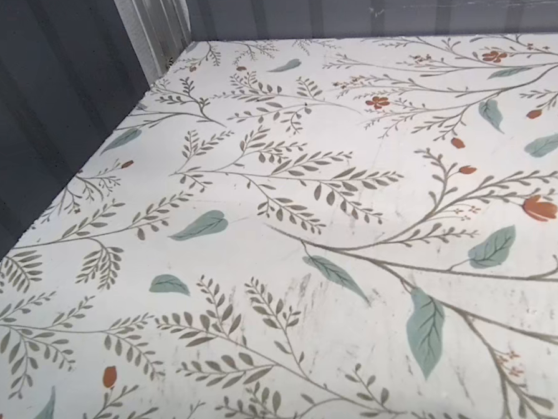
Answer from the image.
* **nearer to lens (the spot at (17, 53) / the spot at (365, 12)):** the spot at (17, 53)
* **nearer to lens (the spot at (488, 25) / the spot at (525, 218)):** the spot at (525, 218)
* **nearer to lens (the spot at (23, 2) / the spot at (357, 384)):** the spot at (357, 384)
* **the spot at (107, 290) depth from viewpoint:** 0.216 m
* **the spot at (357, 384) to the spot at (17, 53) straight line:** 0.315 m
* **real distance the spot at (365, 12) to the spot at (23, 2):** 0.267 m
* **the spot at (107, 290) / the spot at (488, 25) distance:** 0.360 m
